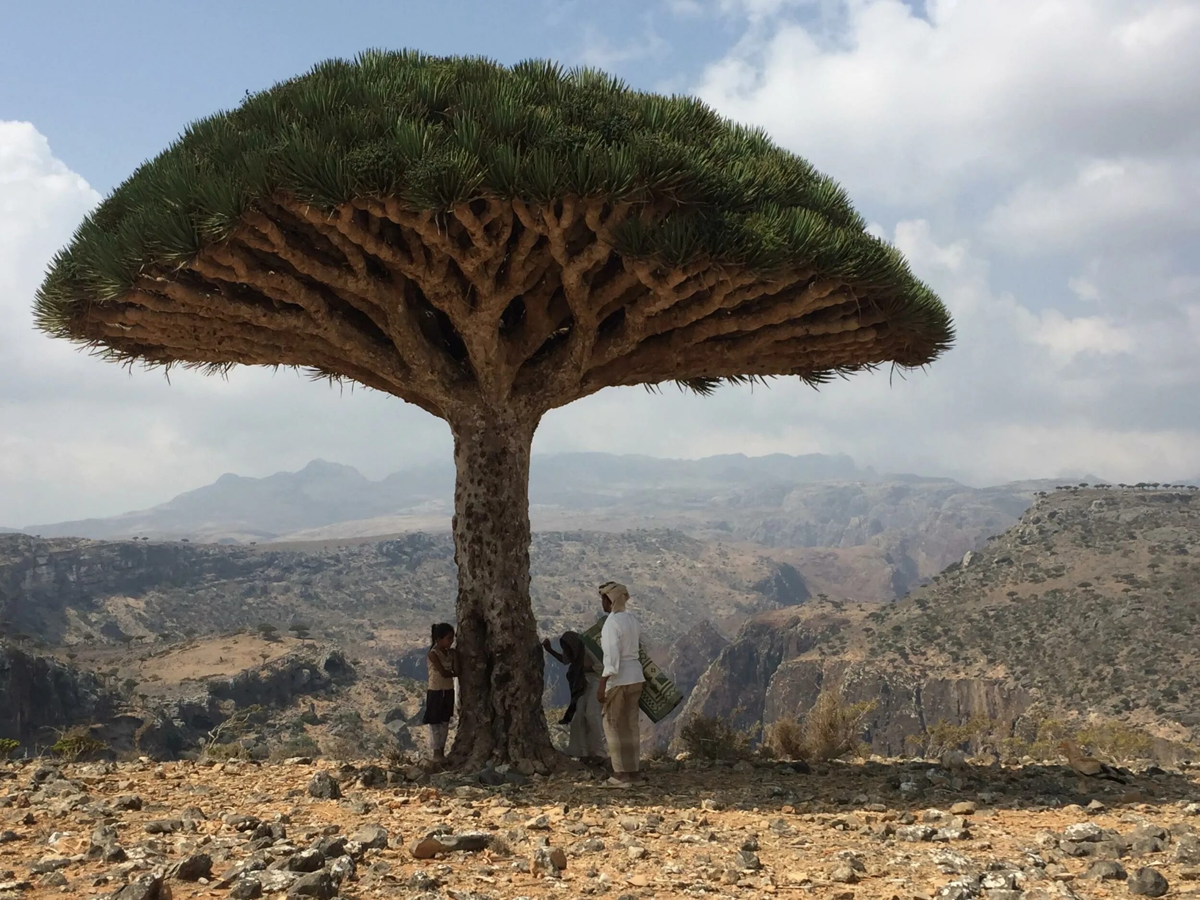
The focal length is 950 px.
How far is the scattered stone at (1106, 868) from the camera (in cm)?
479.7
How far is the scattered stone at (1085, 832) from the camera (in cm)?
553.1
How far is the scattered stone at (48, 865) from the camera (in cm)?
465.2
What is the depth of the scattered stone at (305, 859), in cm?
445.7
